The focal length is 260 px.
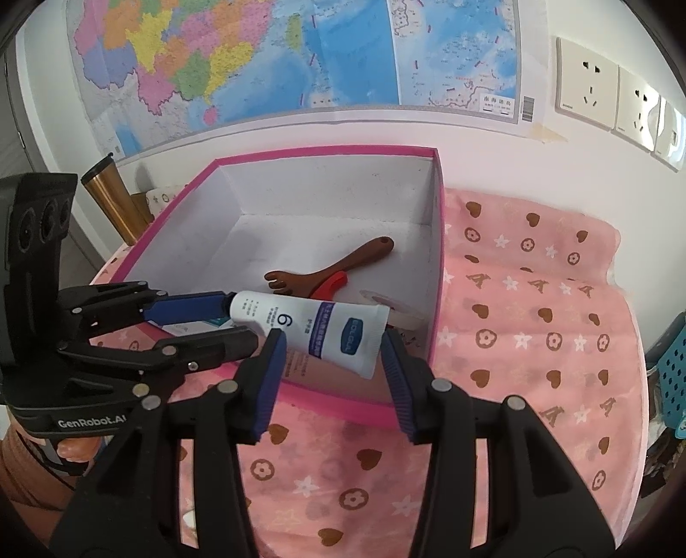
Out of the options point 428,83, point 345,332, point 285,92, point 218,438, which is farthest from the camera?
point 285,92

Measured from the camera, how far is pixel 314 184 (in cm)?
31.5

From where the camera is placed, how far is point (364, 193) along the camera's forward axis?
0.304 metres

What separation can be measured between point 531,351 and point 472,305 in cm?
7.9

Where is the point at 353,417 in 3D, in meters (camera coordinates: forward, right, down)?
(0.160, 0.015, 0.101)

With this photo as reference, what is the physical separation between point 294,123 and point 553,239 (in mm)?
358

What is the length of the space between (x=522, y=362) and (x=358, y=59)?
1.104 feet

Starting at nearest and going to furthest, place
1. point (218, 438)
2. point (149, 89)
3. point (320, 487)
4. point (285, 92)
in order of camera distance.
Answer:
point (218, 438) → point (320, 487) → point (285, 92) → point (149, 89)

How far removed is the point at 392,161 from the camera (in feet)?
0.848

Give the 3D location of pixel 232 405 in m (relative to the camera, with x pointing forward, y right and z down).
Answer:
(0.068, -0.030, 0.041)

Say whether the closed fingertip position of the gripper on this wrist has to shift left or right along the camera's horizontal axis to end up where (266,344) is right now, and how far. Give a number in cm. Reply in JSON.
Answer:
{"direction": "left", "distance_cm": 2.7}

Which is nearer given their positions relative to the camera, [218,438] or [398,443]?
[218,438]

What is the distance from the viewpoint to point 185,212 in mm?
291

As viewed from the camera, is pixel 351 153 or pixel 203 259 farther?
pixel 203 259

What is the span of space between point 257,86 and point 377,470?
16.58 inches

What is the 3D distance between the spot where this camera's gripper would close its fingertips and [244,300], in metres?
0.060

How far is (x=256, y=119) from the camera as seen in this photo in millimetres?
306

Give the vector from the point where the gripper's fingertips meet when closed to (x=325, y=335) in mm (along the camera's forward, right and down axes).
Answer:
(-8, -5, -5)

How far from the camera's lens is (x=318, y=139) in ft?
1.005

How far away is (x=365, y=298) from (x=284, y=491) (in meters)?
0.195

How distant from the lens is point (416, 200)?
11.31 inches

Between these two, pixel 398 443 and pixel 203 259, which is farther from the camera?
pixel 203 259

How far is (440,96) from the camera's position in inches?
8.38

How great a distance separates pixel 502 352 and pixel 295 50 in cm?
37.7

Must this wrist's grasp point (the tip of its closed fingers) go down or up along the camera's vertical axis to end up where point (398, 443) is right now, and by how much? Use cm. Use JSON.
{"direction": "down", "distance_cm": 9.8}

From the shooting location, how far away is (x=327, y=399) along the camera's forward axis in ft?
0.393

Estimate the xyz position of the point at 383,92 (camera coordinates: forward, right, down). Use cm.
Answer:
(23.2, 5.5, -18.9)
